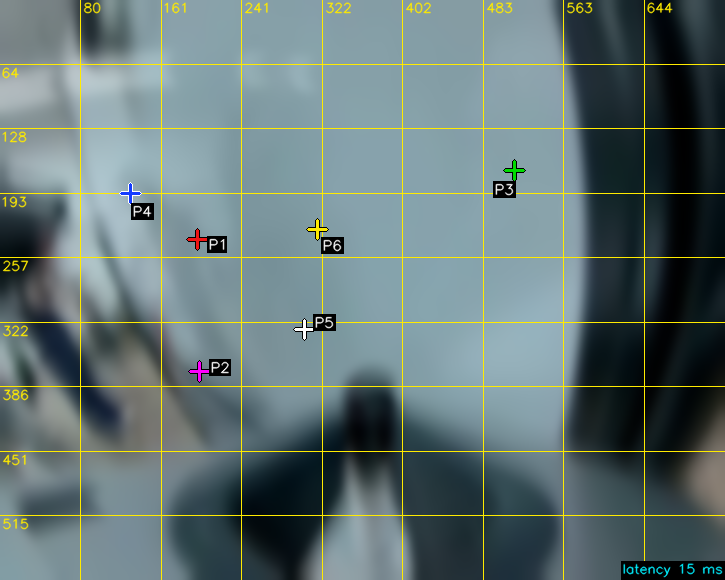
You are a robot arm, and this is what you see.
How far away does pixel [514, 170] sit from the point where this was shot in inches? 2.3 inches
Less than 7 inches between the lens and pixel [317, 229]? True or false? true
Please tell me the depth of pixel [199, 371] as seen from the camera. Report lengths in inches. 16.5 inches
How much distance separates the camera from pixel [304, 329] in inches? 5.9 inches
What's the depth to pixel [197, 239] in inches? 7.7 inches
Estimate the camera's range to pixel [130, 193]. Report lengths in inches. 11.6 inches
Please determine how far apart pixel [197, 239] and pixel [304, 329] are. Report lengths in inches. 4.7 inches
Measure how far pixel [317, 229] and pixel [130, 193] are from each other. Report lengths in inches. 13.6 inches
